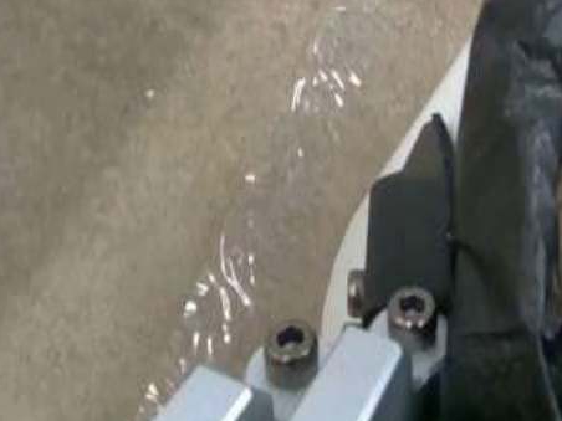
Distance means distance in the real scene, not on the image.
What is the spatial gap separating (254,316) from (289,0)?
0.641ft

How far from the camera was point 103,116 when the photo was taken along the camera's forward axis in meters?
0.460

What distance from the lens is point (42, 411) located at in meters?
0.407

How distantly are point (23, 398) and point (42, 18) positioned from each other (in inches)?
7.97

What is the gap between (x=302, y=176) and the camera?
0.456 metres

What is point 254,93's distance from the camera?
0.472 meters

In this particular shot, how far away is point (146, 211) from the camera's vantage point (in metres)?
0.444

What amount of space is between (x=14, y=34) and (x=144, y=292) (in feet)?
0.567

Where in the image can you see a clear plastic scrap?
[307, 91]

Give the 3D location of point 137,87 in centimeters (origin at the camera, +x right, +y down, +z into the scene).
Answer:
(-10.1, -6.8, 46.8)

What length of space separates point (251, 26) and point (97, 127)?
12.5 centimetres

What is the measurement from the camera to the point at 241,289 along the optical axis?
432 millimetres

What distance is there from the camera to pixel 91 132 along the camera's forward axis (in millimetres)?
456

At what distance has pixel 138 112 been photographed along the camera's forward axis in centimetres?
46.2

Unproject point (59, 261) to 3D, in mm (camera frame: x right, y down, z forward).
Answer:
(-140, 24, 432)
